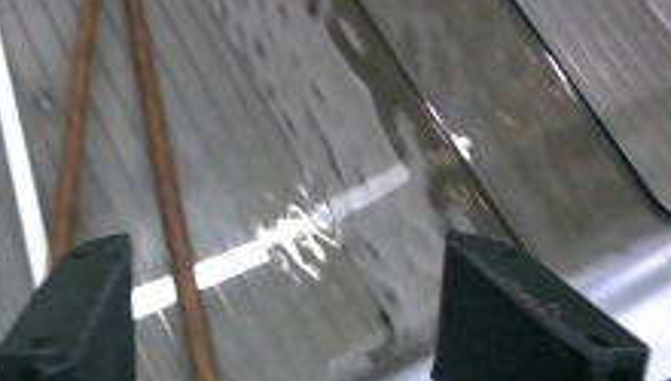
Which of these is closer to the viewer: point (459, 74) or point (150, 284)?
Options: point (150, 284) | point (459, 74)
point (150, 284)
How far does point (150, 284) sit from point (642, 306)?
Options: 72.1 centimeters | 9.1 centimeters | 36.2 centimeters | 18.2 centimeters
18.2 centimeters
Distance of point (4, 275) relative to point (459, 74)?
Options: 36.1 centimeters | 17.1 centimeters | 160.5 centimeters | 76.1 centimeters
17.1 centimeters
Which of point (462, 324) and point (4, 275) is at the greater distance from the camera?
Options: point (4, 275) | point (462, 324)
point (4, 275)
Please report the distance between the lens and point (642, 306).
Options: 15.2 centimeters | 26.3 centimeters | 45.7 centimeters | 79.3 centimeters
26.3 centimeters
